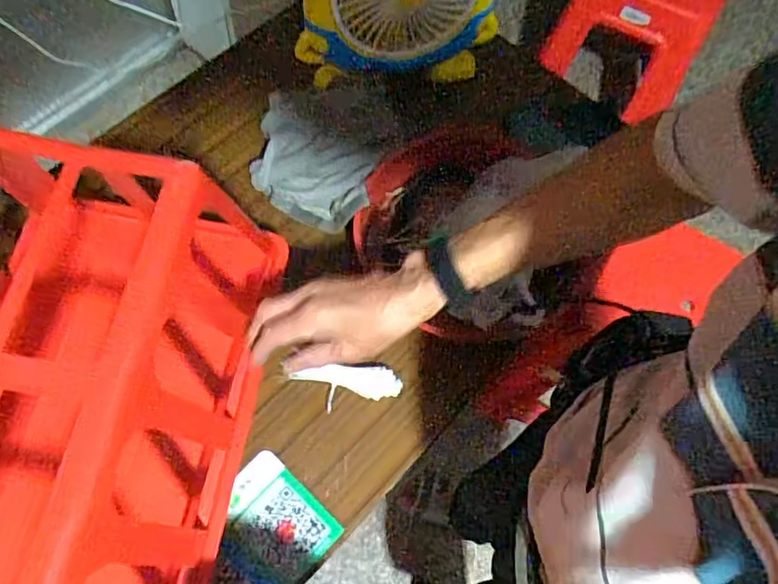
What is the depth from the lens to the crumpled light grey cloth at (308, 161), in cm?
72.3
